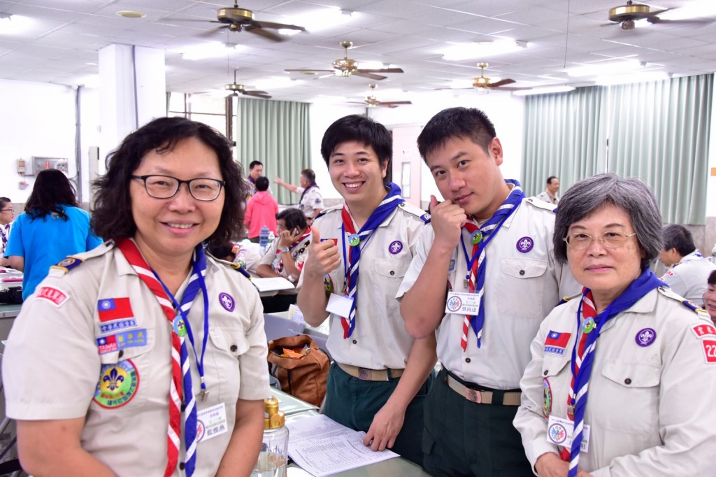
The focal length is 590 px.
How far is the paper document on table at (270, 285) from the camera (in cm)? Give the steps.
Opposite edges: (254, 284), (293, 284)
True size ≈ 32.2 cm
Size in the image = 293 - 254 = 39 px
Depth = focal length · true size / size in the image = 590 · 32.2 / 39 = 487.1 cm
